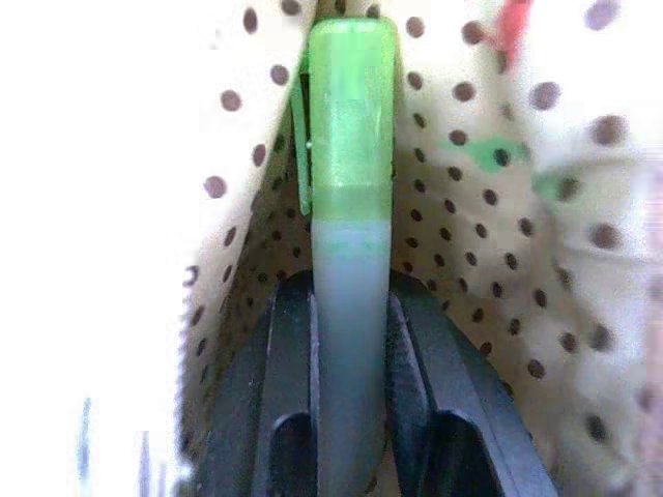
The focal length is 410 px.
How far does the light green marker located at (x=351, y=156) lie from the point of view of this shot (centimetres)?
7.2 centimetres or so.
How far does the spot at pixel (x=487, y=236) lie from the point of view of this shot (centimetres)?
8.5 centimetres or so.
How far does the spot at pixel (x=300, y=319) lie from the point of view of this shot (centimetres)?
7.1 centimetres or so.
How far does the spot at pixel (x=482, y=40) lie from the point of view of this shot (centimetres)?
6.6 centimetres or so.
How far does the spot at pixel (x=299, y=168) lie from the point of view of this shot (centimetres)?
7.8 centimetres or so.
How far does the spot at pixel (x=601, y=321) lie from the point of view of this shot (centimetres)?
6.3 centimetres or so.
